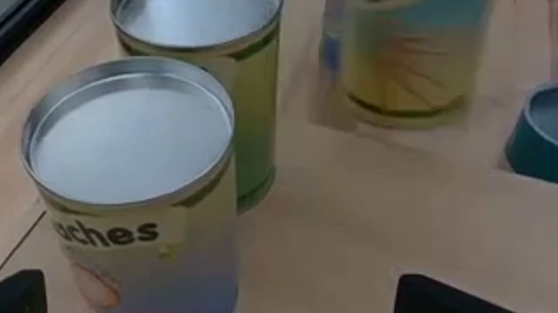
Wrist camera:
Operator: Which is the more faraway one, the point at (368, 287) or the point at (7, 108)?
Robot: point at (7, 108)
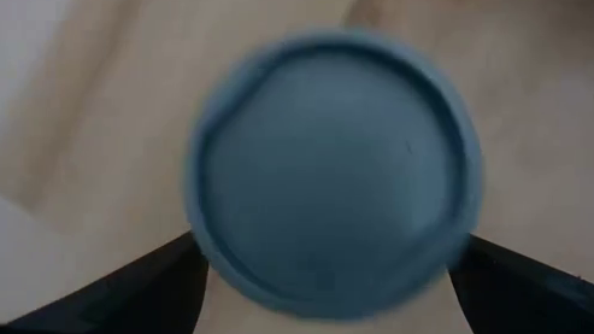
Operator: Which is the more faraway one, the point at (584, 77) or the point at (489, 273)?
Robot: point at (584, 77)
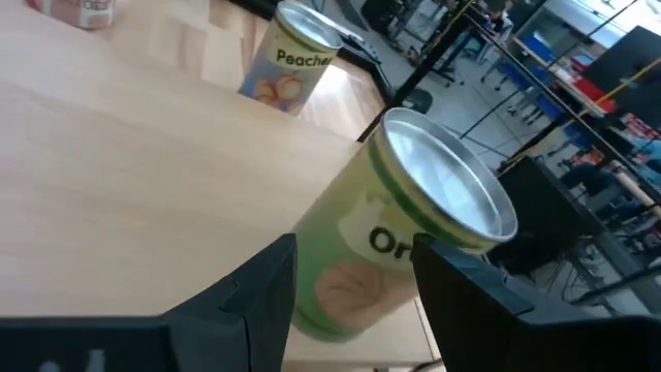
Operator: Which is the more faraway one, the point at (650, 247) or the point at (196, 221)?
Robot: point at (650, 247)
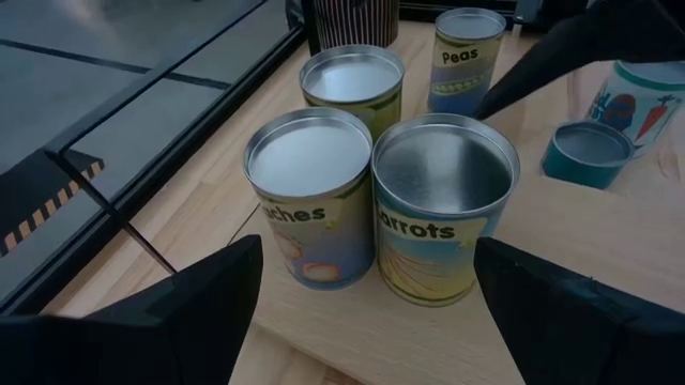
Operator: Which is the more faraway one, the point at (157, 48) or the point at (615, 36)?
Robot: point at (157, 48)
